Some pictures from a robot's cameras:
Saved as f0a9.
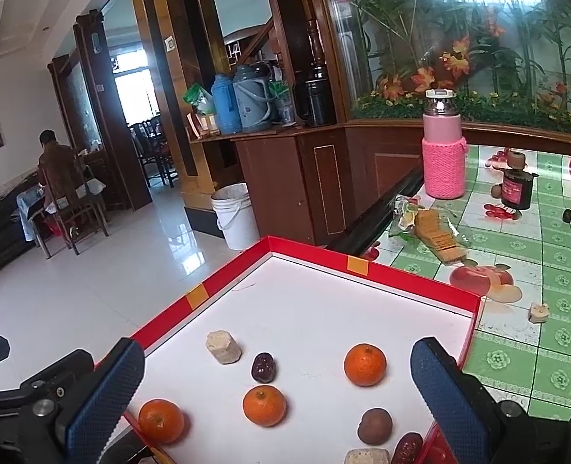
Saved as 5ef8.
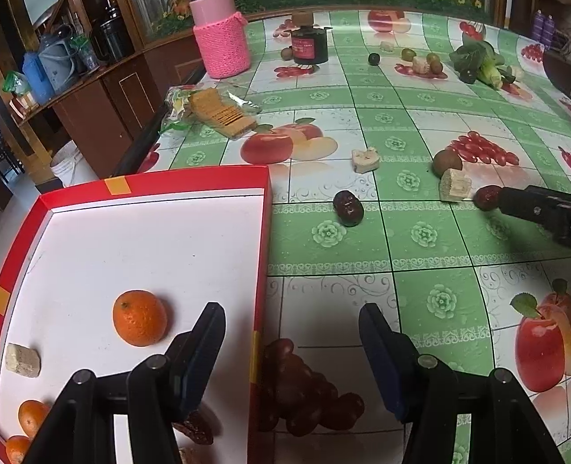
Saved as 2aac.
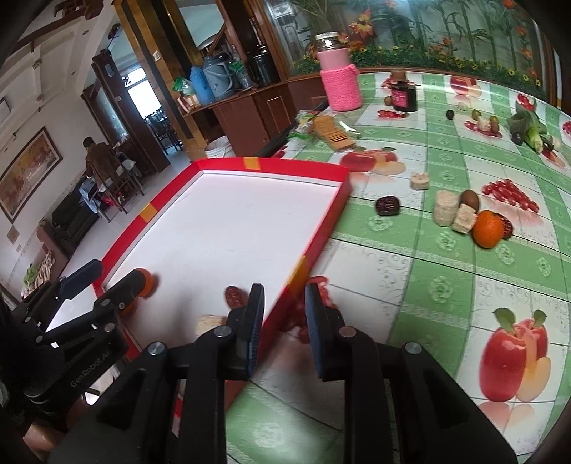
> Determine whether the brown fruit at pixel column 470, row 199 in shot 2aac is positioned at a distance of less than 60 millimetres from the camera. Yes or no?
no
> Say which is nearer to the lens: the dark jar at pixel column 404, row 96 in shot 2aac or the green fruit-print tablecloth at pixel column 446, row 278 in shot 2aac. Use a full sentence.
Of the dark jar at pixel column 404, row 96 in shot 2aac and the green fruit-print tablecloth at pixel column 446, row 278 in shot 2aac, the camera is closer to the green fruit-print tablecloth.
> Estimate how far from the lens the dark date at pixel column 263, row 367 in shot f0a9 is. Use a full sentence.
The dark date at pixel column 263, row 367 in shot f0a9 sits 234 millimetres from the camera.
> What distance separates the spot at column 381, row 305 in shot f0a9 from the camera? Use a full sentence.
Looking through the camera, the spot at column 381, row 305 in shot f0a9 is about 297 millimetres away.
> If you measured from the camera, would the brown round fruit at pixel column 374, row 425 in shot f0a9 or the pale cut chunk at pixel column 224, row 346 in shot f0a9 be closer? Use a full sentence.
In the comparison between the brown round fruit at pixel column 374, row 425 in shot f0a9 and the pale cut chunk at pixel column 224, row 346 in shot f0a9, the closer to the camera is the brown round fruit.
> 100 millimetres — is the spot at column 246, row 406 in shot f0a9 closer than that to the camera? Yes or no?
no
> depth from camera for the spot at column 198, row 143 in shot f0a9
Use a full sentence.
The spot at column 198, row 143 in shot f0a9 sits 2015 millimetres from the camera.
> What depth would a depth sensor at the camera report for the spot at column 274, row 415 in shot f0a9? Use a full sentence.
In camera coordinates, the spot at column 274, row 415 in shot f0a9 has a depth of 194 millimetres.
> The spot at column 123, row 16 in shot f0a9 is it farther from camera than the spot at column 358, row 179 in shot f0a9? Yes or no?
yes
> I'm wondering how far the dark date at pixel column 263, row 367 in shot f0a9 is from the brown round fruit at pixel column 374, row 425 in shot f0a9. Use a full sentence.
The 3D distance between the brown round fruit at pixel column 374, row 425 in shot f0a9 and the dark date at pixel column 263, row 367 in shot f0a9 comes to 100 millimetres.
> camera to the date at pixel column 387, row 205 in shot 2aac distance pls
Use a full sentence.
Seen from the camera, the date at pixel column 387, row 205 in shot 2aac lies at a depth of 185 millimetres.
